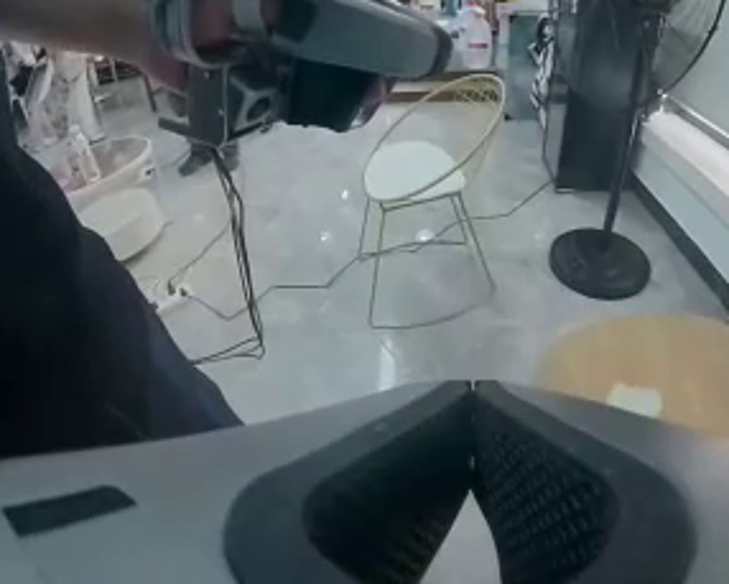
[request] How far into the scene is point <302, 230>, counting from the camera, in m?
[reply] ~1.832 m
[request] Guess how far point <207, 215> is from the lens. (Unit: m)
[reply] ~2.044 m
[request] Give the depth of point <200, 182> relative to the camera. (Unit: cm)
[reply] ~233.1 cm
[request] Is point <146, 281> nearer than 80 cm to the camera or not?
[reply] no
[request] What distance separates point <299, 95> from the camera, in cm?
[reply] ~22.0 cm
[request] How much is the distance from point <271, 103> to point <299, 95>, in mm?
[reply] ~18 mm
